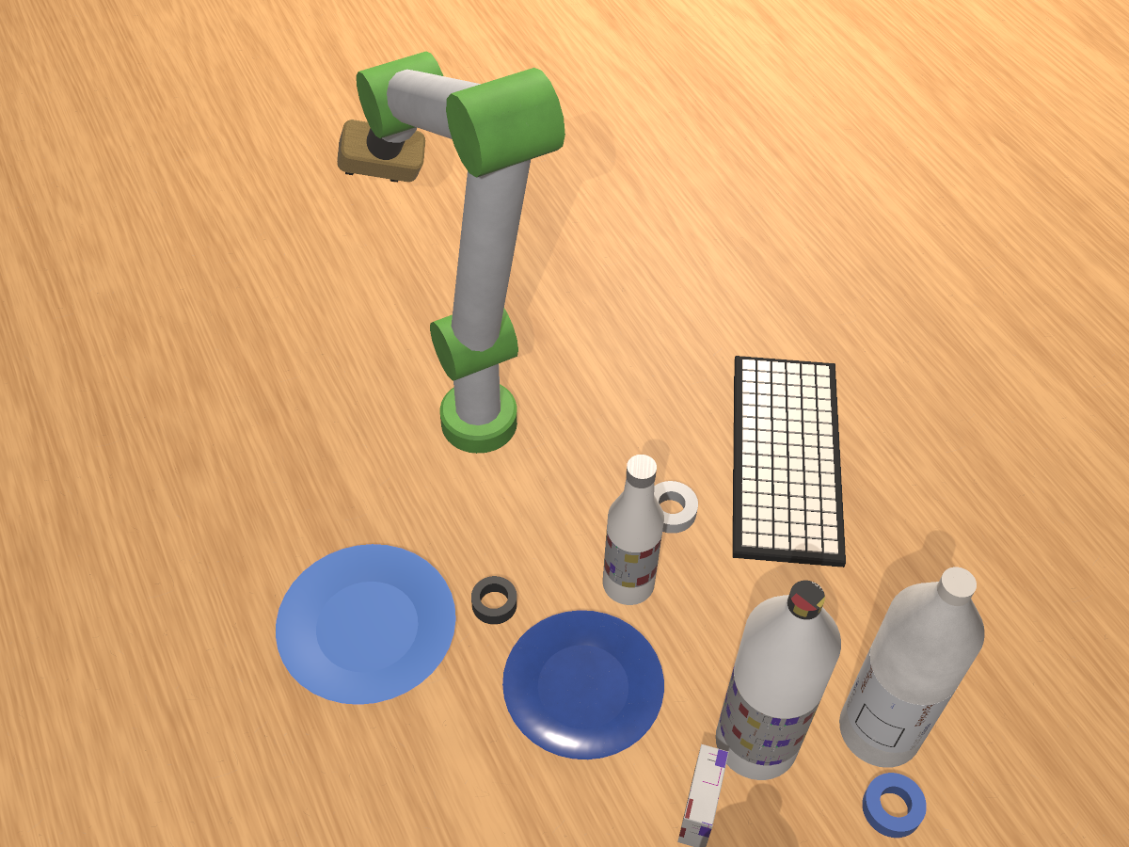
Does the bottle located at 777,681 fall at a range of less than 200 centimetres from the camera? Yes.
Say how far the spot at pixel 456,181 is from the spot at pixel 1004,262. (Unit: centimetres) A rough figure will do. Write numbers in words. Seventy-nine centimetres.
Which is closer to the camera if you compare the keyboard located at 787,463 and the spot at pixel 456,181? The keyboard located at 787,463.
